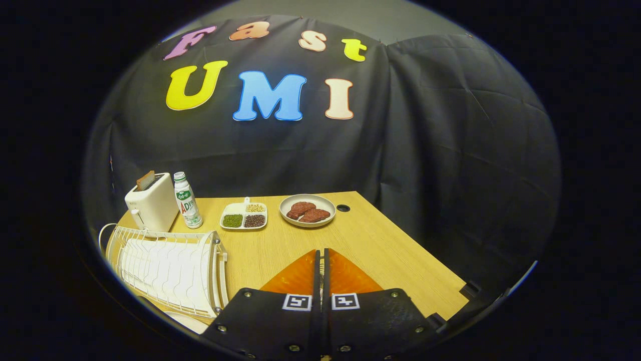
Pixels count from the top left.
Along the camera's viewing axis, the surface at (446, 113) is 23.2 inches out.
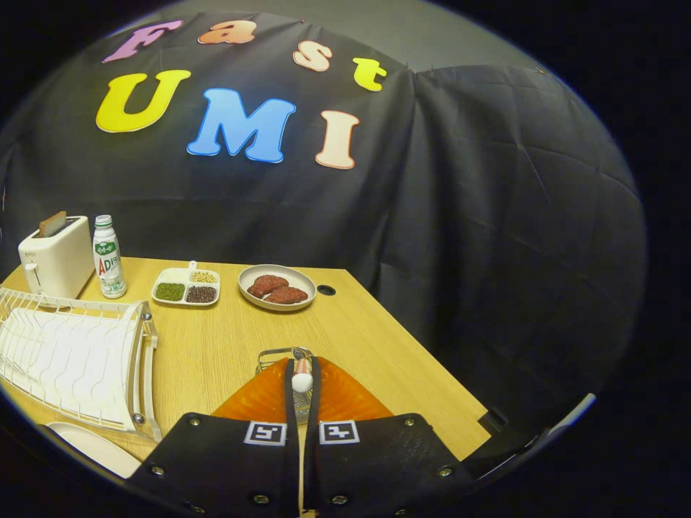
Along the camera's viewing axis, the surface at (201, 257) is 29.4 inches out.
